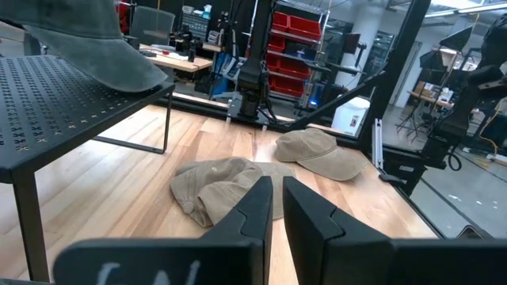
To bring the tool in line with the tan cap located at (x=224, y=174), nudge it left.
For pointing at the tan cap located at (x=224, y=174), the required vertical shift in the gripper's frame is down.
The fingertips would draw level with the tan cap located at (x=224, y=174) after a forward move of 25.7 centimeters.
